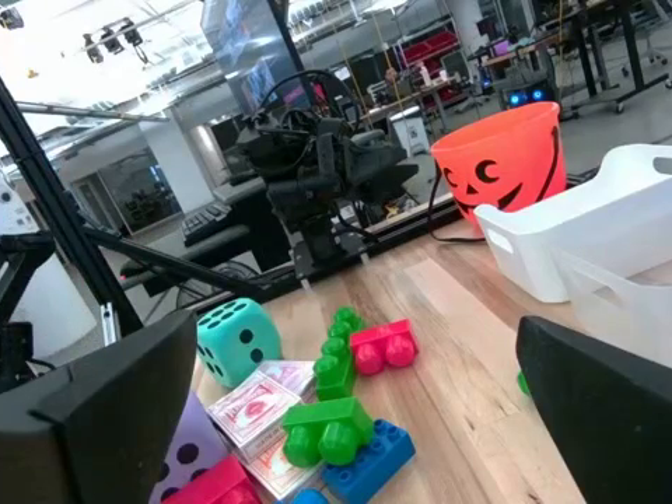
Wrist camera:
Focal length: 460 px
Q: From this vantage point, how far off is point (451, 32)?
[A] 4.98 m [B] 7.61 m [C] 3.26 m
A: A
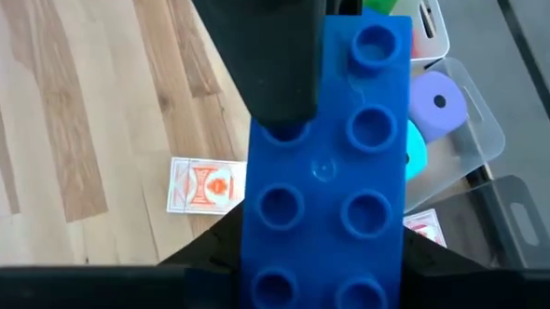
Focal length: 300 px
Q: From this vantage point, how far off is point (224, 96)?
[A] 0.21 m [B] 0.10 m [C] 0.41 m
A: C
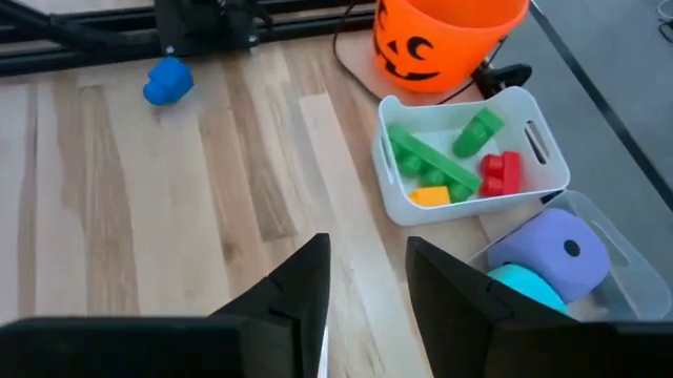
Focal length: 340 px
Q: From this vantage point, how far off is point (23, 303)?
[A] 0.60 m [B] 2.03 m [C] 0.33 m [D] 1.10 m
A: C
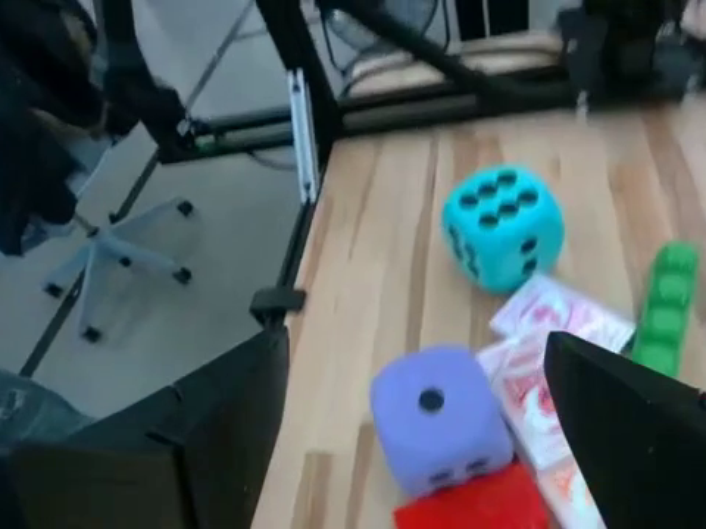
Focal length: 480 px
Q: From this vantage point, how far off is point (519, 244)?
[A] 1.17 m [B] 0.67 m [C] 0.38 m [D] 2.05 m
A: C
